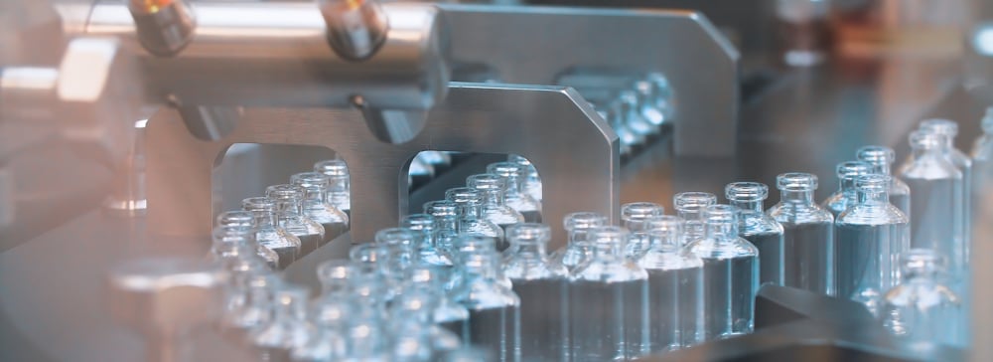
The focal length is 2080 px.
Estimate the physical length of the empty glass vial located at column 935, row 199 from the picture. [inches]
1.9
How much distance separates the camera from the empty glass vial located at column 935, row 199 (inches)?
26.9
